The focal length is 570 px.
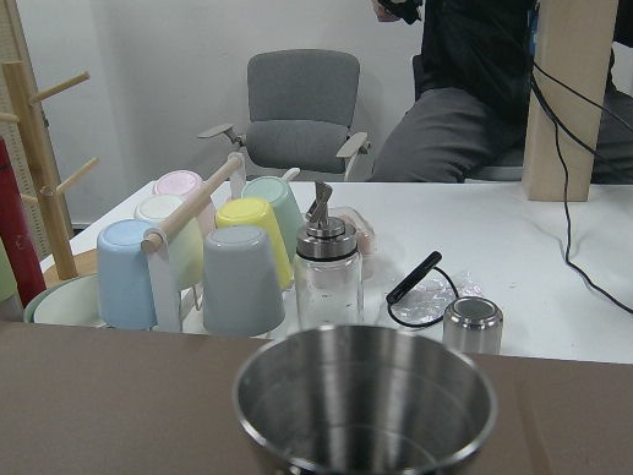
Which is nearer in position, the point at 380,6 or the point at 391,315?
the point at 391,315

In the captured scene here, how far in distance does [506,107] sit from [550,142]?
0.329 metres

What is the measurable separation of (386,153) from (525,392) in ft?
2.743

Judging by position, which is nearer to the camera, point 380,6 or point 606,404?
point 606,404

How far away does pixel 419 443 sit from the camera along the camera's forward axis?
20.4cm

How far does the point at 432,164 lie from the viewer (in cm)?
112.2

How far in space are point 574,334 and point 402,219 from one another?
36.4cm

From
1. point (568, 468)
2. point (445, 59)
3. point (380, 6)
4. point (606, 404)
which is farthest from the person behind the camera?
point (445, 59)

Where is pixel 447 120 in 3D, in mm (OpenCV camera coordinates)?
(269, -240, 1182)

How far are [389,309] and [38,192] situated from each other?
0.451 metres

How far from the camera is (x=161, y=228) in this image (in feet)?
1.531

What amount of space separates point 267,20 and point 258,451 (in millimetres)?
2100

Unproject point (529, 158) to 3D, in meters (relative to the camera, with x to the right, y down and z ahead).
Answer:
(0.357, -0.132, 0.965)

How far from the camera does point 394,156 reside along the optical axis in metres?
1.141

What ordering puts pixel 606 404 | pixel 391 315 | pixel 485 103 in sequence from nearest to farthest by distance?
1. pixel 606 404
2. pixel 391 315
3. pixel 485 103

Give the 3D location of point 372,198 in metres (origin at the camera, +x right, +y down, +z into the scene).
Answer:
(0.099, -0.068, 1.009)

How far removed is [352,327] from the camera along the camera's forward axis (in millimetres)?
211

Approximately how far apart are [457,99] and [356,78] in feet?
2.755

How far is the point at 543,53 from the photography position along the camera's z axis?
2.888 ft

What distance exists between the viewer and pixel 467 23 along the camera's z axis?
124.4 cm

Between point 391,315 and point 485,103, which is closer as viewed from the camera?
point 391,315

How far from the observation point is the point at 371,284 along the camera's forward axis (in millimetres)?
724

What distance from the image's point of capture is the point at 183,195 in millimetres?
597
